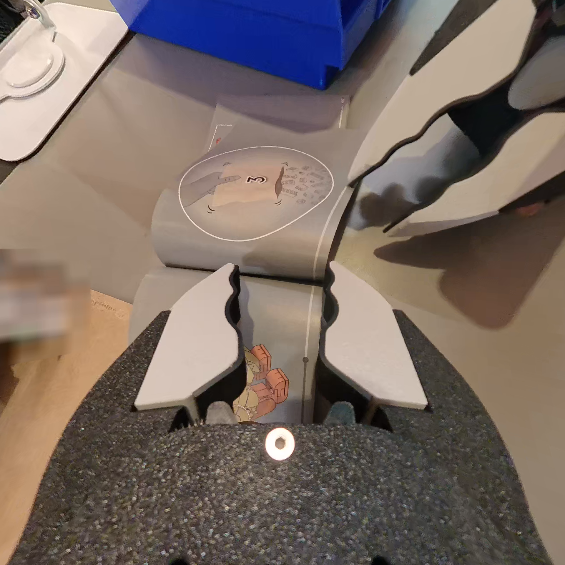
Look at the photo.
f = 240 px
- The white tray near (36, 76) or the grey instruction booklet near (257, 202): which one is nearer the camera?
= grey instruction booklet
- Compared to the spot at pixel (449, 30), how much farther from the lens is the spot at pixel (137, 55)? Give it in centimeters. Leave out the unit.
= 17.2
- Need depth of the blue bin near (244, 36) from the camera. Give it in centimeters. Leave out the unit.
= 21.3
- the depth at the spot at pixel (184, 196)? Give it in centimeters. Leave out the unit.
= 16.6
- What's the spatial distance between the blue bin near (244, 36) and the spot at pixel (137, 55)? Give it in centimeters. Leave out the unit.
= 15.2
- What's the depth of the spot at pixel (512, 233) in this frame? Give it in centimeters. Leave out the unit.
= 16.7
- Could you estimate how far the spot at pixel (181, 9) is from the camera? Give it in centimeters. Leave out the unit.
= 22.1
